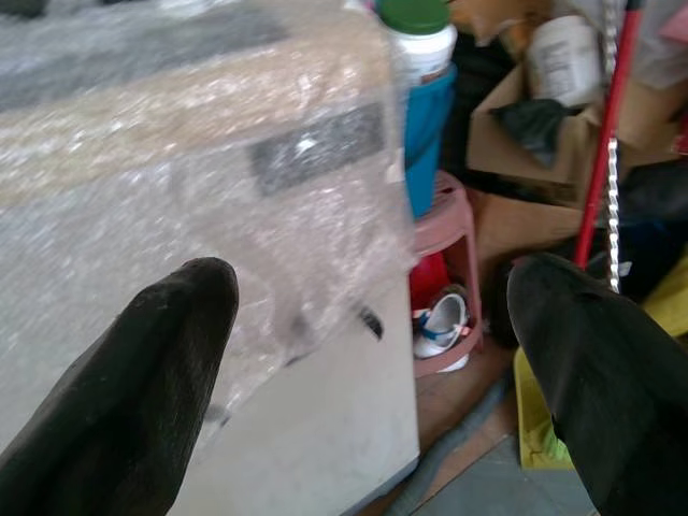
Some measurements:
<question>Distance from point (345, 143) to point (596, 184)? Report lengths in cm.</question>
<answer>56.8 cm</answer>
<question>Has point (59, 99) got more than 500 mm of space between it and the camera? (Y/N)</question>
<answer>N</answer>
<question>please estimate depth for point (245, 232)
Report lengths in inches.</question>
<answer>15.1 in</answer>
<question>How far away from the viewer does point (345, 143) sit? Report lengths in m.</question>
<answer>0.408 m</answer>
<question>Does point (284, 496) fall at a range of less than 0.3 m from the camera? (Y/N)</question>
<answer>N</answer>
